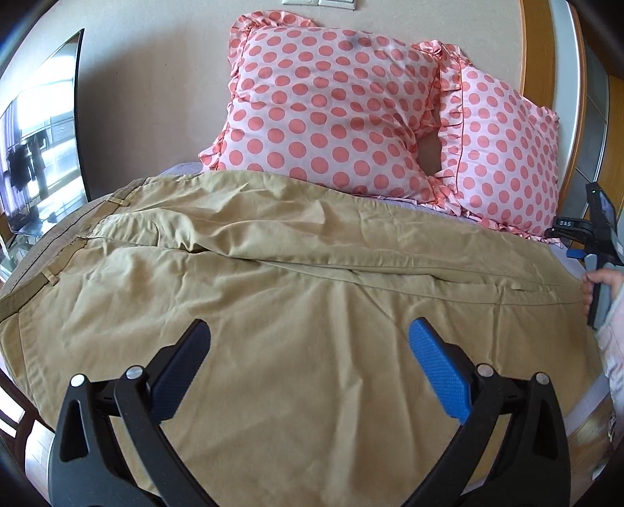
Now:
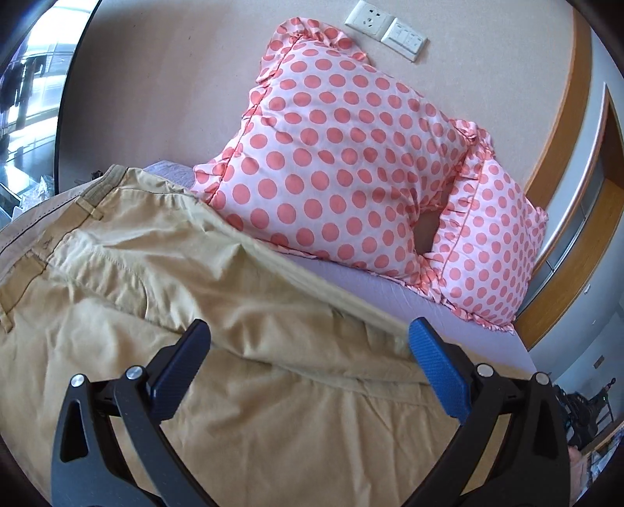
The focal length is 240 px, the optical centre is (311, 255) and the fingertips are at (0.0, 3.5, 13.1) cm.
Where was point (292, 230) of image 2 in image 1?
[284, 172]
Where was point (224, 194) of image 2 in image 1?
[223, 163]
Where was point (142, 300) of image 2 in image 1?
[155, 235]
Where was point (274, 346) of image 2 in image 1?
[255, 243]
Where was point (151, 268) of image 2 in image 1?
[160, 211]
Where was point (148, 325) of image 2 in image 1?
[157, 248]
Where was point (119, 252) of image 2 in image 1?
[140, 211]
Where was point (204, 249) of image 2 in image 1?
[210, 201]
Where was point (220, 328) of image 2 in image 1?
[208, 236]
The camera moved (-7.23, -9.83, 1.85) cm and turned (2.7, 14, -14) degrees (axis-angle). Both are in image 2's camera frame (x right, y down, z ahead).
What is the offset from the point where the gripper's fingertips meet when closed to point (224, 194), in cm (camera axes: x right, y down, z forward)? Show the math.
In image 1: (223, 163)
Lens distortion: too large to triangulate
Estimated depth ~ 32.3 cm
Right of the camera ~ -12.6 cm
Down from the camera ~ -8.9 cm
From the fingertips = (right, down, depth) - fingertips = (-12.6, -8.9, 32.3) - (0.0, 3.5, 13.1) = (-12.6, -12.4, 19.2) cm
Is that point where the fingertips would close? no
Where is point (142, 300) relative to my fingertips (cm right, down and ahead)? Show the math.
In image 1: (155, 235)
Lens distortion: too large to triangulate
Estimated depth ~ 16.3 cm
Right of the camera ~ -14.2 cm
Down from the camera ~ 3.8 cm
From the fingertips = (right, down, depth) - fingertips = (-14.2, 3.8, 16.3) - (0.0, 3.5, 13.1) = (-14.2, 0.3, 3.2) cm
Is that point where the fingertips would close? no
